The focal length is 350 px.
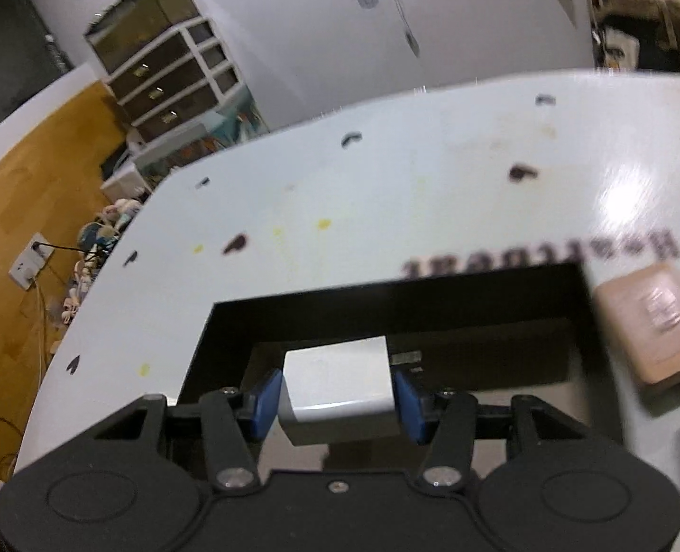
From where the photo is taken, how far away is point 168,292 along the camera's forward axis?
34.9 centimetres

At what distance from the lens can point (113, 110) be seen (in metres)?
1.056

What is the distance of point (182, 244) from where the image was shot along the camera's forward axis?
0.407 meters

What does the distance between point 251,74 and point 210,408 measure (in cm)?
117.2

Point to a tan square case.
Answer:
(652, 325)

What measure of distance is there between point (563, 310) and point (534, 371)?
0.038 m

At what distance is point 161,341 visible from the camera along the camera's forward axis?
30.0 centimetres

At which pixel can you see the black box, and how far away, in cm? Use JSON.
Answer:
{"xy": [429, 301], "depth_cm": 16.2}

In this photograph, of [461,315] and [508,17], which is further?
[508,17]

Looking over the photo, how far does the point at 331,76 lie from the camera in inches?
38.25

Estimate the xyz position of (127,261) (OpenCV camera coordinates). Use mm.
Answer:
(-308, -24, 447)

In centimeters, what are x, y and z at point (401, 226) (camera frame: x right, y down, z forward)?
(5.0, -4.1, 28.4)

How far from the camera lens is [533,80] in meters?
0.380

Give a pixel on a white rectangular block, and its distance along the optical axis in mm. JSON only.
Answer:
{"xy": [339, 391], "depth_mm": 120}

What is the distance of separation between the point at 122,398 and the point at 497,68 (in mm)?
1145

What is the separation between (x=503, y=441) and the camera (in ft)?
0.479

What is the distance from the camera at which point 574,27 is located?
0.662 m

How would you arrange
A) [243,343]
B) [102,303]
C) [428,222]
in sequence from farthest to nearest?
1. [102,303]
2. [428,222]
3. [243,343]

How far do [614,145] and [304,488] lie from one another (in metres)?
0.381

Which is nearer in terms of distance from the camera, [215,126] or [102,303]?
[102,303]
